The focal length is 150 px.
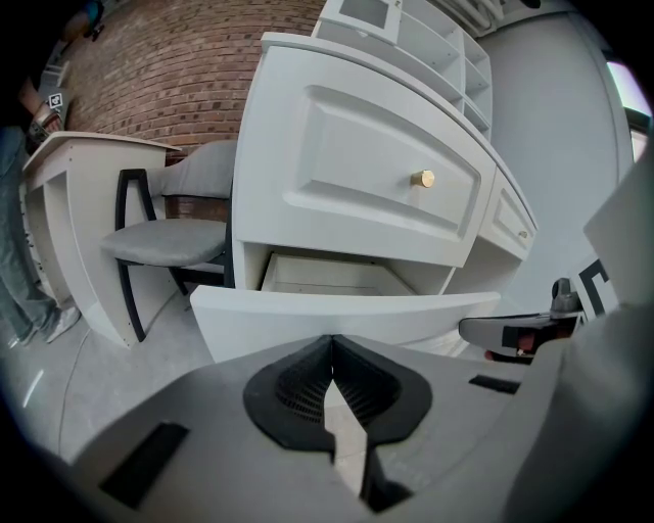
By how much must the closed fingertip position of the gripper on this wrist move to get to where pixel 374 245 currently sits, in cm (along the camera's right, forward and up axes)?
(5.0, 8.0, 7.2)

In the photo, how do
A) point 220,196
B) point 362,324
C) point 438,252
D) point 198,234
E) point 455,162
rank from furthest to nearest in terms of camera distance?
point 220,196, point 198,234, point 438,252, point 455,162, point 362,324

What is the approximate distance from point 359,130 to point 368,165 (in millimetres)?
39

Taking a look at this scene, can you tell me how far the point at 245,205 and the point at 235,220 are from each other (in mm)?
19

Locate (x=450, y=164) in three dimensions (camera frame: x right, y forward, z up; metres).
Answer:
(0.168, 0.161, 0.132)

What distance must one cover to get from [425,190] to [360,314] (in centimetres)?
17.4

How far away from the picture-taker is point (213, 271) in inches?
29.46

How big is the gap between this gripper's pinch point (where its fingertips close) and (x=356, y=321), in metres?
0.01

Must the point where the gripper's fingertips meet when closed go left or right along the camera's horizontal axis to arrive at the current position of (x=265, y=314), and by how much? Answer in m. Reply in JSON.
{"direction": "left", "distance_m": 0.052}

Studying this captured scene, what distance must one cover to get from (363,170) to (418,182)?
65 mm

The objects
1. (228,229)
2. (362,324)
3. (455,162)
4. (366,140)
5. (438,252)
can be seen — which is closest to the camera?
(362,324)

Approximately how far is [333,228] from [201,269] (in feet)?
3.00

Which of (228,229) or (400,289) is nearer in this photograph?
(228,229)

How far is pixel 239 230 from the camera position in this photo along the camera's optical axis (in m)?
0.15

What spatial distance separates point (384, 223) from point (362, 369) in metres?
0.16

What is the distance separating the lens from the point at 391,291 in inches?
15.96

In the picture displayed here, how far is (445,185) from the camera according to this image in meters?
0.17

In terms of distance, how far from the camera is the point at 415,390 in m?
0.04

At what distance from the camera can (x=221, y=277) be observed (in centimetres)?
76.0

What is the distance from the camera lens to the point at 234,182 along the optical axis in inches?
5.18

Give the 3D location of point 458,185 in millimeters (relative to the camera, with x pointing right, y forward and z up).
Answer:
(191, 176, 111)

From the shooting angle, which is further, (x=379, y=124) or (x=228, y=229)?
(x=228, y=229)

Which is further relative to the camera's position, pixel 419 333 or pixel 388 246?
pixel 388 246

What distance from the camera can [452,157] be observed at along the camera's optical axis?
0.16m

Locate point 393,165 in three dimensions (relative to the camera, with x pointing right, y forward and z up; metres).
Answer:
(0.073, 0.150, 0.106)

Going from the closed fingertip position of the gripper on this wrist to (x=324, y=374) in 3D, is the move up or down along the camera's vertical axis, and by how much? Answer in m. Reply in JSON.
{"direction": "down", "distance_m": 0.024}

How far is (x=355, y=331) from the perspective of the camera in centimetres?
11.4
